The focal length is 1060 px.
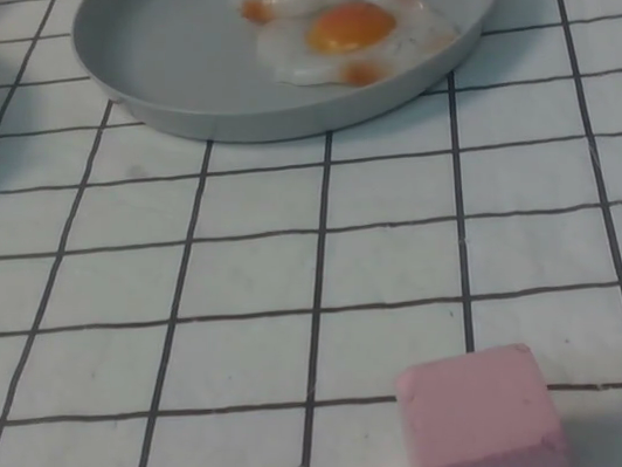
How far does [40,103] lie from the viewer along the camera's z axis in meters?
0.47

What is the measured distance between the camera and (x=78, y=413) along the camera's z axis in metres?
0.32

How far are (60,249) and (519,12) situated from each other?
21.8 cm

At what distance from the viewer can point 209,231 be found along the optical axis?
38.0 centimetres

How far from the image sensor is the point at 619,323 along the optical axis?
315 mm

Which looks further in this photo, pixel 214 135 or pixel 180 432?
pixel 214 135

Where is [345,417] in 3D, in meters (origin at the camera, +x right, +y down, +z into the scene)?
(0.010, 0.053, 0.303)

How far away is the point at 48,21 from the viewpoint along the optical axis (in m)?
0.52

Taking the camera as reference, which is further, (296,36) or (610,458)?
(296,36)

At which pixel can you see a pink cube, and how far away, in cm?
(482, 446), 24.4 cm

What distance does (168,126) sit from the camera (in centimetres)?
42.6

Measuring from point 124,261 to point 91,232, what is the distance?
2.4 cm

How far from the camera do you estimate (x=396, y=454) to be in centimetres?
29.0

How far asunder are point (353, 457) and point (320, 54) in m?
0.20

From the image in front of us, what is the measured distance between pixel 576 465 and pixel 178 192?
188 mm

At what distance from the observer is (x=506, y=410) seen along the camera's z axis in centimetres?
25.1

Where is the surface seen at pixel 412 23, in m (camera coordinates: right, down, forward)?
(0.042, -0.087, 0.450)

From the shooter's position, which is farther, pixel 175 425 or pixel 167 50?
pixel 167 50
